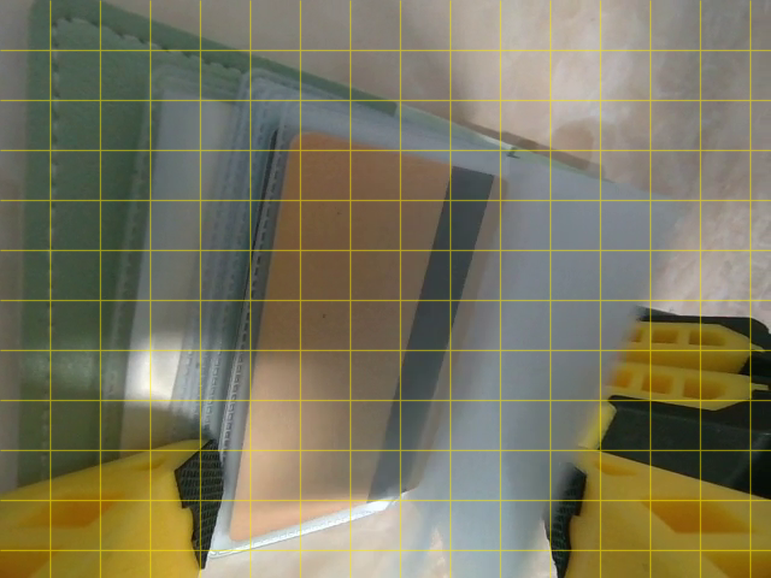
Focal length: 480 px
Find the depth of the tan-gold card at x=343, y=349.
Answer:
Around 0.103 metres.
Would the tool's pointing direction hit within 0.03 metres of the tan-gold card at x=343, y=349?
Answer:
Yes
